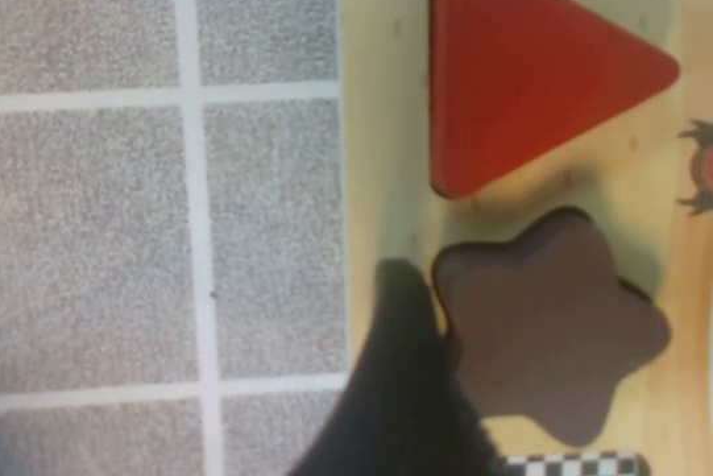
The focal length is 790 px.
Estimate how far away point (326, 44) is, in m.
0.121
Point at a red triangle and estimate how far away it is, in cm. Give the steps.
Location: (517, 66)
Edge pixels: (430, 71), (678, 71)
Apparent span = 678 - 430 = 248 px
True span ≈ 3.4 cm
Depth = focal length * true span / apparent span = 790 * 3.4 / 248 = 10.8 cm
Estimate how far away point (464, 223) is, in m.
0.120
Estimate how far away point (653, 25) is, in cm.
11.7
